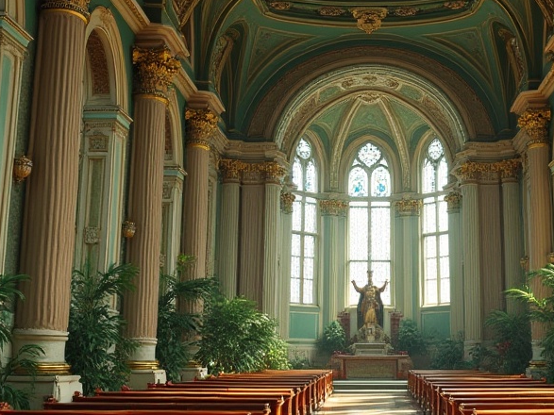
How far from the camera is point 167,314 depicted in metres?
19.4

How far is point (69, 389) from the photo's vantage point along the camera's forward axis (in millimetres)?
13379

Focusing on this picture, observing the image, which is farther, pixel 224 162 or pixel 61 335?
pixel 224 162

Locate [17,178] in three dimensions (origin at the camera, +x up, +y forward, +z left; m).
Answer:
(0.41, 13.38, 3.54)

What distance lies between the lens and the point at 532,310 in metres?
20.5

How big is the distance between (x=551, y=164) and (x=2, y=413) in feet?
50.9

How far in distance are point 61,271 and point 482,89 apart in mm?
17579

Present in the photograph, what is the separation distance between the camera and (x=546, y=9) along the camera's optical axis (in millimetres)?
20872

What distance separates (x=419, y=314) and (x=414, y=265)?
1956 mm

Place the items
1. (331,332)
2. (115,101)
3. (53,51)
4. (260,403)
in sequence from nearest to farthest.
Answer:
(260,403) → (53,51) → (115,101) → (331,332)

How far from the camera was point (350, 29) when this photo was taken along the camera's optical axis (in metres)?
27.9

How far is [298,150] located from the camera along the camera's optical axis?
37579mm

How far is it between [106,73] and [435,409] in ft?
27.4

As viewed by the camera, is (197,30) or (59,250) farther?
(197,30)

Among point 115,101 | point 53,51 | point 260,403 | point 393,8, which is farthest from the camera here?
point 393,8

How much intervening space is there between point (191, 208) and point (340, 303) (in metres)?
15.7

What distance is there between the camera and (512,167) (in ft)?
89.7

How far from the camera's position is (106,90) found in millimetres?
17595

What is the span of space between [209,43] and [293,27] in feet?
12.6

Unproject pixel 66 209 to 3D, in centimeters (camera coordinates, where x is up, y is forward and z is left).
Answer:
(-2, 1381, 297)

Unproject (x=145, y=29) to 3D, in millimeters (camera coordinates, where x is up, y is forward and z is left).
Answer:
(3429, 18372, 2509)

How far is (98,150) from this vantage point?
17.6 metres

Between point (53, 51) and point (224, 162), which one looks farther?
point (224, 162)
